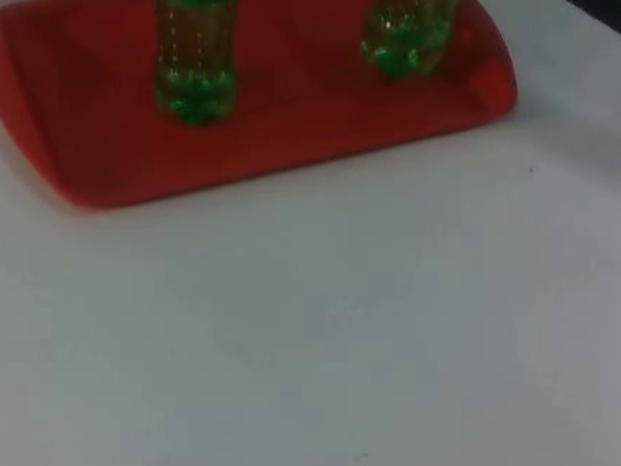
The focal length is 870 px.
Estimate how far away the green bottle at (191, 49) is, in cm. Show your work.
Actual size ≈ 5.0 cm
Edges: (158, 49), (231, 49)
Apparent size = 231 - 158 = 73 px
Distance from the camera = focal length * actual size / apparent size = 870 * 5.0 / 73 = 59.6 cm
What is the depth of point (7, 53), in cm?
65.0
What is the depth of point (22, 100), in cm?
61.2
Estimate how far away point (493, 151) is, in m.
0.627
